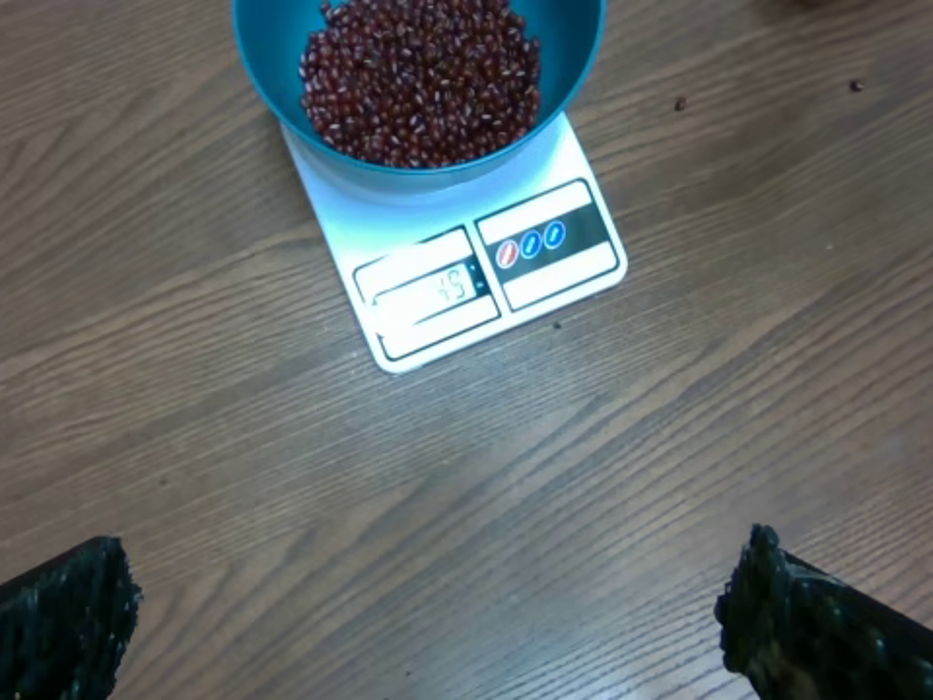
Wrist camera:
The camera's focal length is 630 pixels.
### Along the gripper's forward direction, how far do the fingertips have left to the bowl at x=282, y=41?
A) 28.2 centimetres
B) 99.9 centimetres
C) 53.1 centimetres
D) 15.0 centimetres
A)

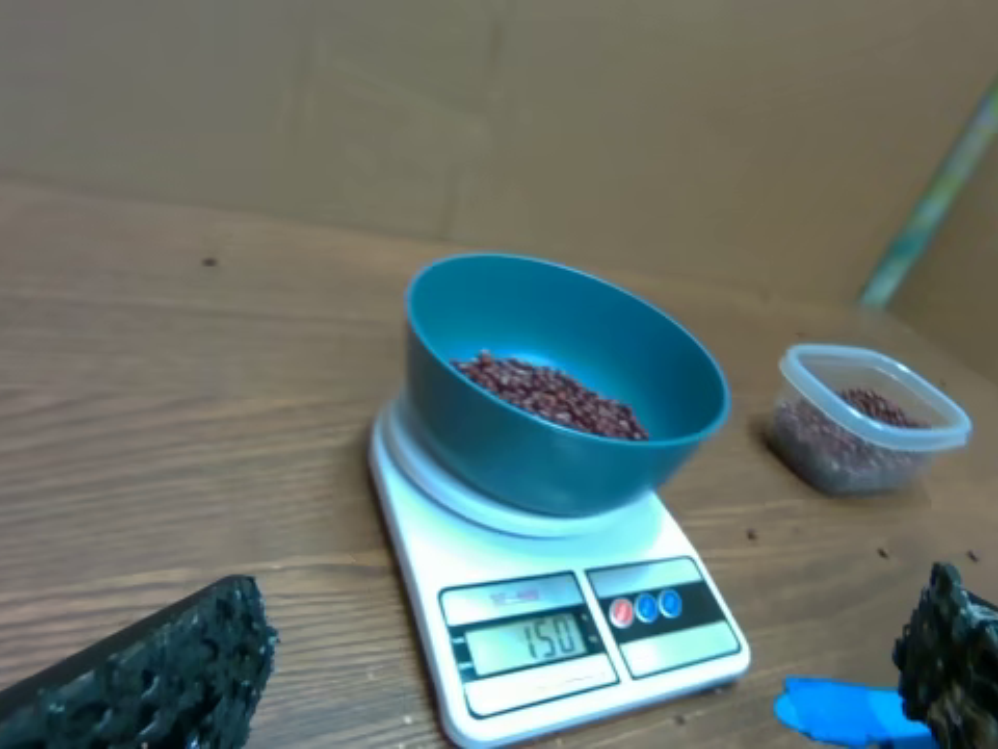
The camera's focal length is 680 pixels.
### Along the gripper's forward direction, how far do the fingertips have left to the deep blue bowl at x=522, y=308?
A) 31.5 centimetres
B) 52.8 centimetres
A)

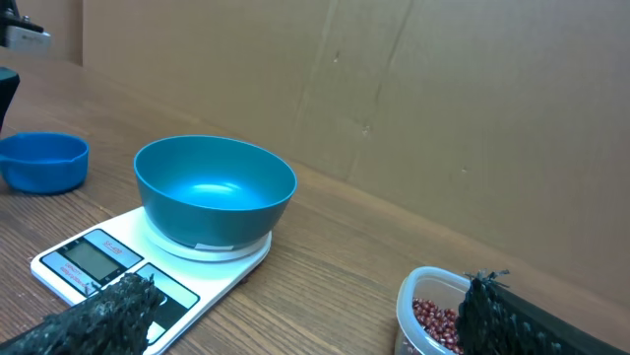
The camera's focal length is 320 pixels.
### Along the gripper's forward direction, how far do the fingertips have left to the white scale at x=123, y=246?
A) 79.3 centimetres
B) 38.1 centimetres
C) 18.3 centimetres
C)

